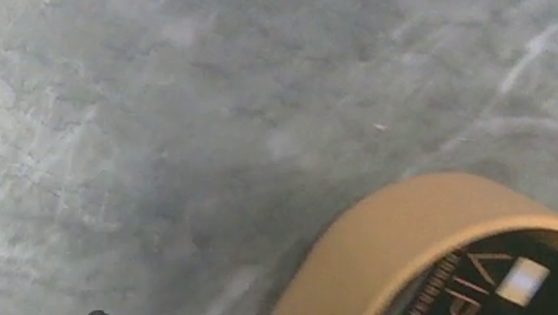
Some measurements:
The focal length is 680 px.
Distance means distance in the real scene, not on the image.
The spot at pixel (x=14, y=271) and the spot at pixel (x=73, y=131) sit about 4cm from each other.
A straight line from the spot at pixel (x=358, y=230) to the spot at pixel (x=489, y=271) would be 3cm long.
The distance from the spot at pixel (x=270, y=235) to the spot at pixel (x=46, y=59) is 7cm.
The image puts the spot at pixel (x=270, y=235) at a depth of 18cm.
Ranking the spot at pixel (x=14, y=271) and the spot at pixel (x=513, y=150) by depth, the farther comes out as the spot at pixel (x=513, y=150).
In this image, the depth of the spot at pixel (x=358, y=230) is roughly 17cm.
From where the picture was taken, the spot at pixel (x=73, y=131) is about 16cm away.
